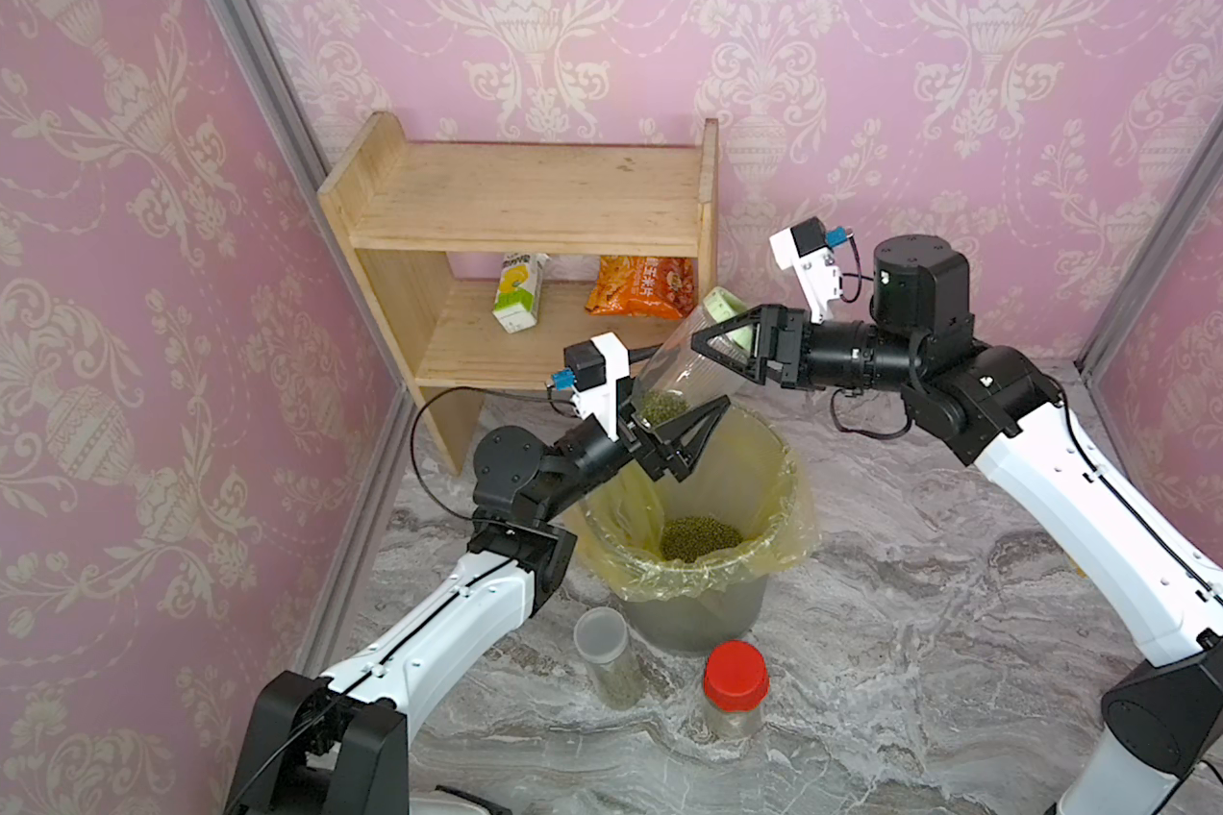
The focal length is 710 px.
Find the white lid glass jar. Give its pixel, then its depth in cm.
(601, 634), 74.2 cm
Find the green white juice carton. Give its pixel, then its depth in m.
(520, 276), 0.971 m
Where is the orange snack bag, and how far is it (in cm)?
(621, 285), 97.2 cm
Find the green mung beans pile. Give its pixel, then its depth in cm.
(683, 539), 97.2 cm
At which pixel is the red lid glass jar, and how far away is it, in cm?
(736, 676), 76.1 cm
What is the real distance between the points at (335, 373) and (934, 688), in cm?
94.3
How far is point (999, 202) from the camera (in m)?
1.02
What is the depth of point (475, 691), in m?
0.88
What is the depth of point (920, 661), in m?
0.90
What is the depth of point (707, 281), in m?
0.77
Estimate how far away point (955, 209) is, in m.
1.03
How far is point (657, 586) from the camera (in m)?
0.68
